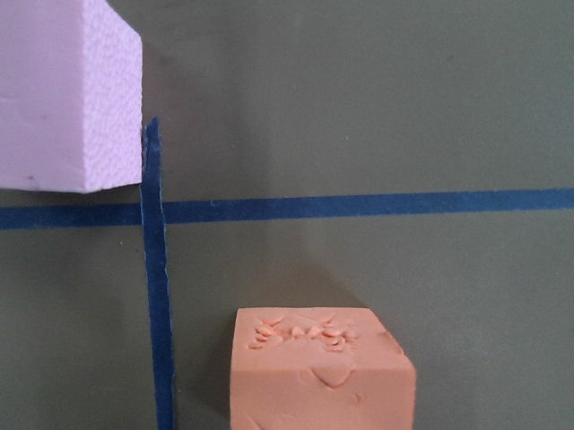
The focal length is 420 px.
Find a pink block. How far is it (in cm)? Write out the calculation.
Location: (314, 367)
Edge pixels: (231, 369), (413, 369)
Span in pixels = 413 - 231 = 182 px
True span ≈ 6.0 cm
Distance from the camera = focal length * true span / span in pixels = 420 * 6.0 / 182 = 13.8 cm
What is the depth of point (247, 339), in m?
0.157
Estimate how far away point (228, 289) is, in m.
0.191
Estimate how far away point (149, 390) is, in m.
0.194
